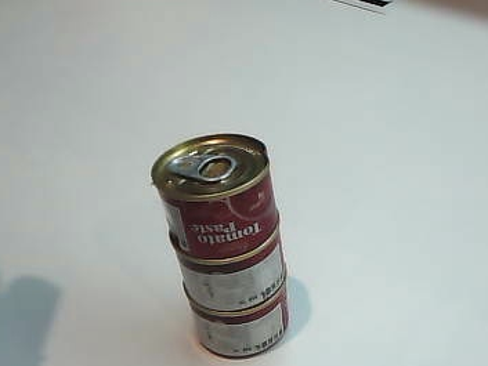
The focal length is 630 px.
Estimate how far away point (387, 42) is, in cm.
63.3
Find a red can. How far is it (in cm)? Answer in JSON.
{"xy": [213, 178], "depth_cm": 28.2}
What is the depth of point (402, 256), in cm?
39.2
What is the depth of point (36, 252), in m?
0.40
